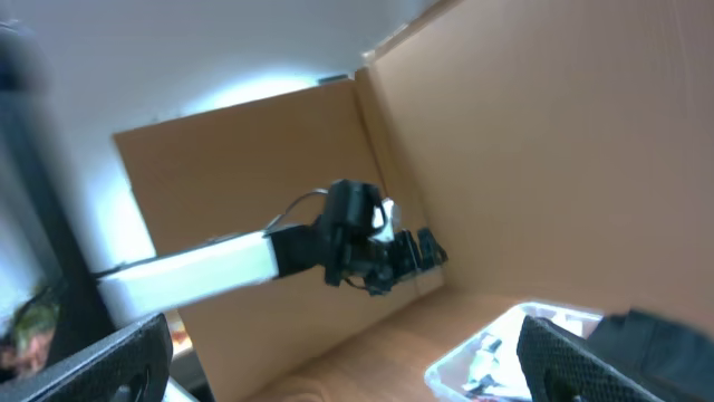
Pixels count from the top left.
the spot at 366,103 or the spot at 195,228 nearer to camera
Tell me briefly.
The spot at 195,228.
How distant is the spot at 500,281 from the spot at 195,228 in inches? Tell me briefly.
Just about 33.5 in.
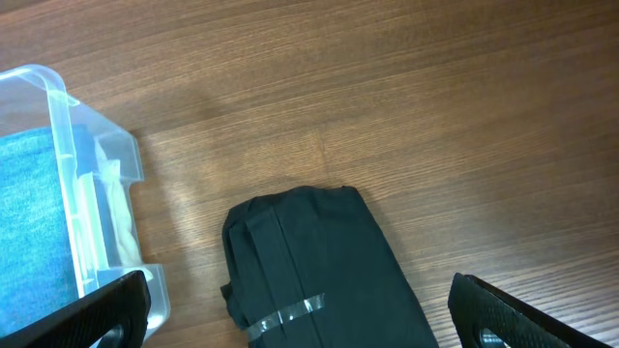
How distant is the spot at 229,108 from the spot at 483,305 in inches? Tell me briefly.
Just about 14.1 in.
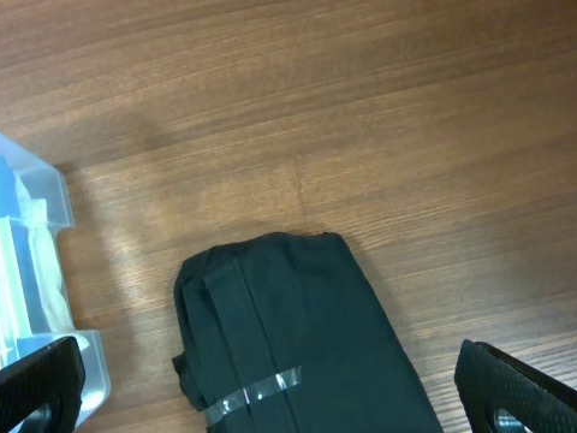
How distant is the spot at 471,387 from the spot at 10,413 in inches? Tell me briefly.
Just about 3.7 in.
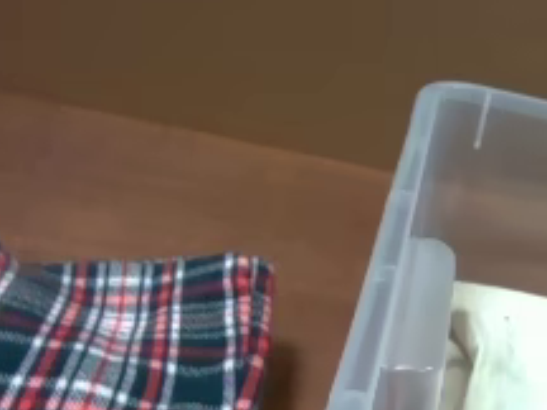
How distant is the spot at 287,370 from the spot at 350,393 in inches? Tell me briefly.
Just about 8.7 in.
